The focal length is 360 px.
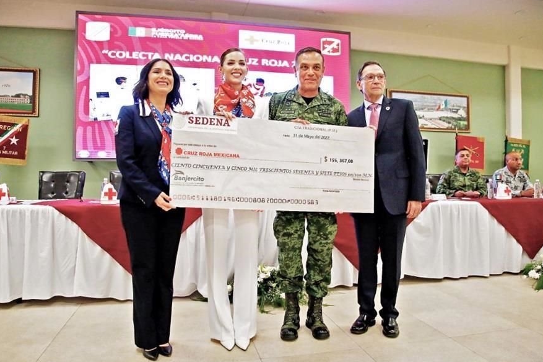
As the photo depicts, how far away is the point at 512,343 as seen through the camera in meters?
1.80

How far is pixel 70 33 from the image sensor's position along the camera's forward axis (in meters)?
4.83

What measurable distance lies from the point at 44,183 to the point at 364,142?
3234mm

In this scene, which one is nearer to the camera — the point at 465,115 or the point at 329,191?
the point at 329,191

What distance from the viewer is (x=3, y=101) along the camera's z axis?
471 centimetres

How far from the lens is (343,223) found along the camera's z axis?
281 centimetres

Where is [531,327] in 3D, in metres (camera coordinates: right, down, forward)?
(1.47, 0.83, 2.02)

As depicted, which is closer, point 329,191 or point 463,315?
point 329,191

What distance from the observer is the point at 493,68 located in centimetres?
632

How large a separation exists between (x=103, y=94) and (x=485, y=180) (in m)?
4.77

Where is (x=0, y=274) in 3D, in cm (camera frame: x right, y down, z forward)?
(-179, 62, 240)

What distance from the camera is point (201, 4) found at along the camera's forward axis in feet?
15.8

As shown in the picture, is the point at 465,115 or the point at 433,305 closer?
the point at 433,305

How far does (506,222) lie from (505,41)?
4.52 meters

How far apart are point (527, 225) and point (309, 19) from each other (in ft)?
12.8

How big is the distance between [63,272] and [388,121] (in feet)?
7.62

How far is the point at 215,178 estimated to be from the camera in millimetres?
1625

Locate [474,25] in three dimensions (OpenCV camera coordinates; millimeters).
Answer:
(3142, -2400, 5526)

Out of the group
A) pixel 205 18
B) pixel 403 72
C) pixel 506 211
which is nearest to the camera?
pixel 506 211

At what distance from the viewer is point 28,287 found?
2432mm

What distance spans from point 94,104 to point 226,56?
346 centimetres

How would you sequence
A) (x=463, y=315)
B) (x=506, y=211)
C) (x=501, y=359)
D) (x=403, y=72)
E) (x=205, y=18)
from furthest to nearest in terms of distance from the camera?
1. (x=403, y=72)
2. (x=205, y=18)
3. (x=506, y=211)
4. (x=463, y=315)
5. (x=501, y=359)

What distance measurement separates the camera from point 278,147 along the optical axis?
5.59 feet
